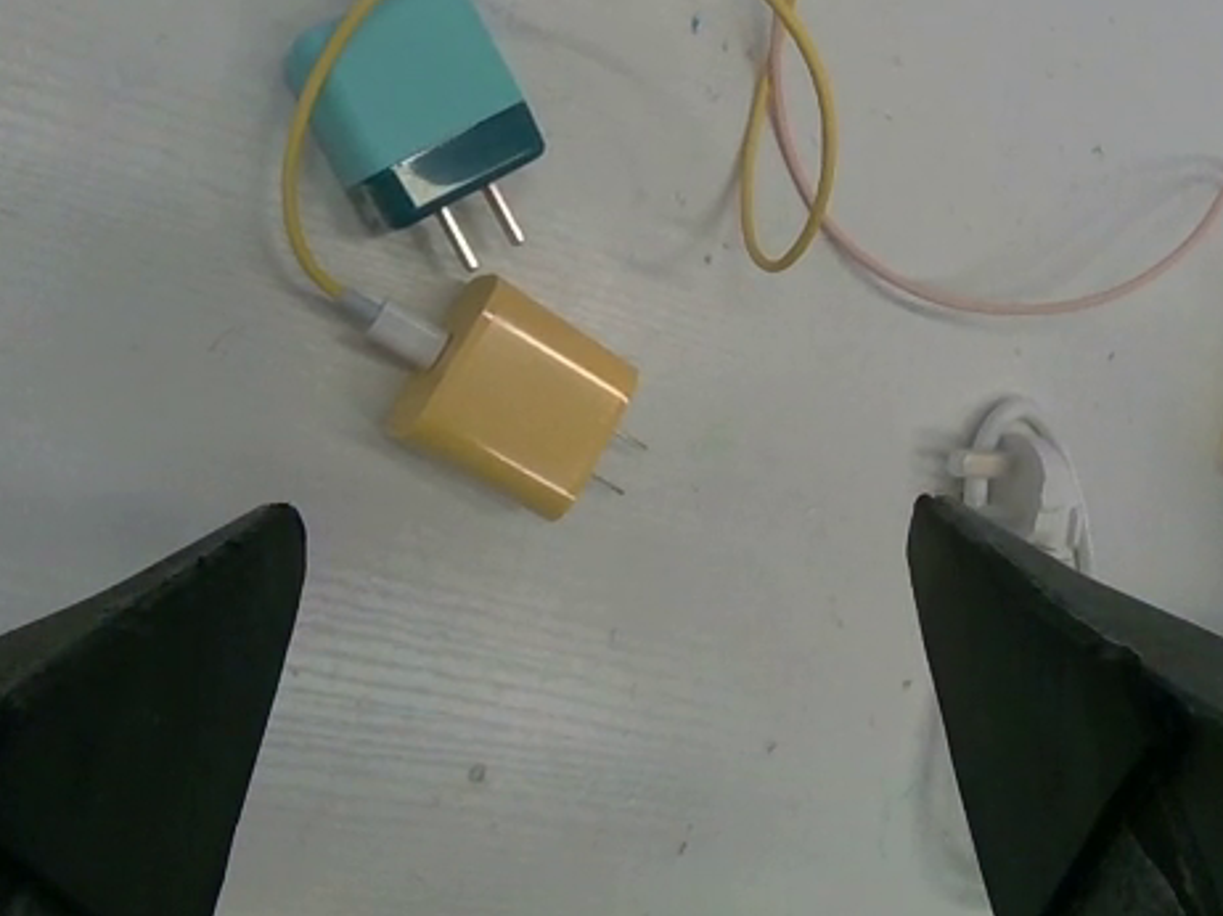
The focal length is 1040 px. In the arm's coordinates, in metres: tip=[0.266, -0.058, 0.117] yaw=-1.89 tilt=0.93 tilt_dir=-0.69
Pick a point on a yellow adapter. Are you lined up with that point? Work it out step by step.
Yellow adapter: at (522, 401)
Spot straight below the gripper: (452, 455)
Gap right in the picture ~ 0.015 m
Gap up in the picture ~ 0.012 m
Picture right, in the arm's axes = (cos(yaw), sin(yaw)) = (cos(-1.89), sin(-1.89)) = (-0.314, -0.949)
Picture up, in the arm's axes = (-sin(yaw), cos(yaw)) = (0.949, -0.314)
Move = gap right * picture right + gap up * picture up = 0.015 * (-0.314, -0.949) + 0.012 * (0.949, -0.314) = (0.007, -0.018) m
New position = tip + move = (0.266, -0.058) + (0.007, -0.018) = (0.273, -0.076) m
Distance to move = sqrt(0.007**2 + (-0.018)**2) = 0.019 m
Lined up (within 0.02 m)? 0.019 < 0.02, so yes
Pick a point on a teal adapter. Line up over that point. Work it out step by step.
Teal adapter: at (422, 115)
Spot straight below the gripper: (452, 455)
Gap right in the picture ~ -0.008 m
Gap up in the picture ~ 0.073 m
Picture right, in the arm's axes = (cos(yaw), sin(yaw)) = (cos(-1.89), sin(-1.89)) = (-0.314, -0.949)
Picture up, in the arm's axes = (-sin(yaw), cos(yaw)) = (0.949, -0.314)
Move = gap right * picture right + gap up * picture up = -0.008 * (-0.314, -0.949) + 0.073 * (0.949, -0.314) = (0.072, -0.015) m
New position = tip + move = (0.266, -0.058) + (0.072, -0.015) = (0.338, -0.073) m
Distance to move = sqrt(0.072**2 + (-0.015)**2) = 0.074 m
Lined up before moving (within 0.02 m)? 0.074 >= 0.02, so no
